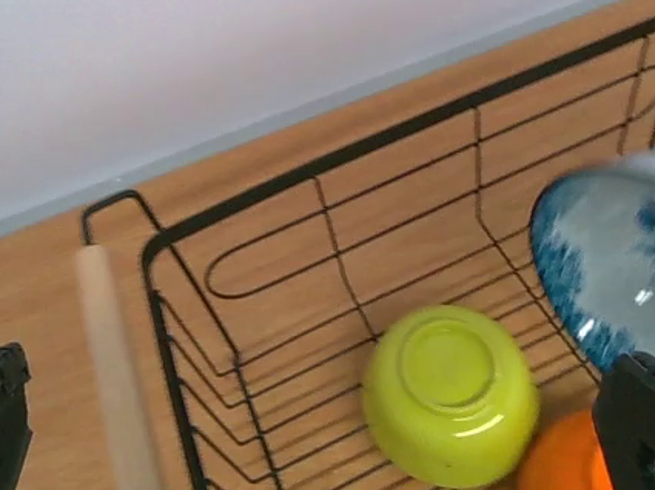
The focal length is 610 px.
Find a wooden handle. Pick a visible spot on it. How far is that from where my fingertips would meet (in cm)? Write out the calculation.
Where the fingertips would meet: pixel (313, 384), depth ~ 9.5 cm
Wooden handle: pixel (122, 409), depth ~ 24.6 cm
Ahead = object depth - fingertip depth = 24.6 - 9.5 = 15.1 cm
Right of the fingertips ~ -7.7 cm
Down from the fingertips ~ 6.4 cm
Total distance = sqrt(ahead**2 + right**2 + down**2) = sqrt(15.1**2 + (-7.7)**2 + 6.4**2) = 18.1 cm
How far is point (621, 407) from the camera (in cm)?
8.8
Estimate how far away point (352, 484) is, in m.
0.392
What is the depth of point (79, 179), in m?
0.614
